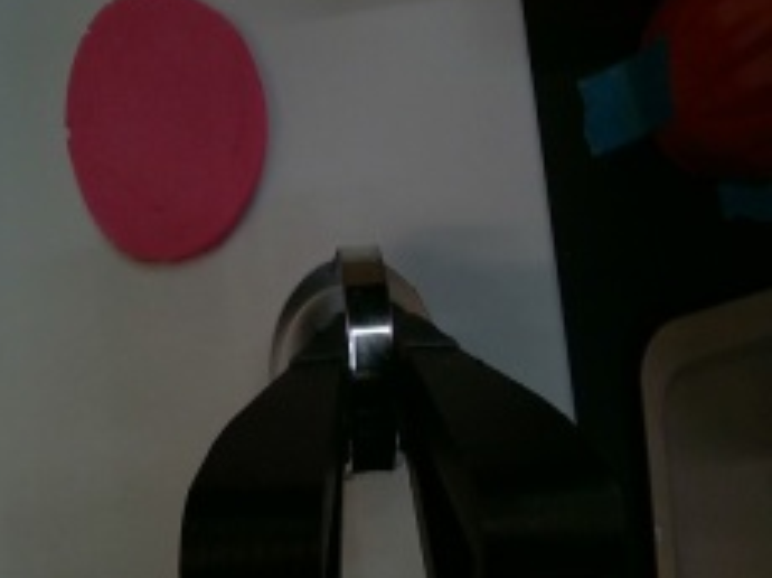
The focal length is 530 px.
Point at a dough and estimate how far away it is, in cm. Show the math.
Location: (172, 126)
Opposite edges: (65, 126), (266, 126)
Size in pixels = 266 - 65 = 201 px
True size: about 8.1 cm
Depth = focal length * true size / size in pixels = 530 * 8.1 / 201 = 21.4 cm
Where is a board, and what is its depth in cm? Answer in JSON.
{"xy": [380, 85], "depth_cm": 21.3}
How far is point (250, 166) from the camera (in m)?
0.206
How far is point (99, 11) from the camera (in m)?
0.210
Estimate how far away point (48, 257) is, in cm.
21.2
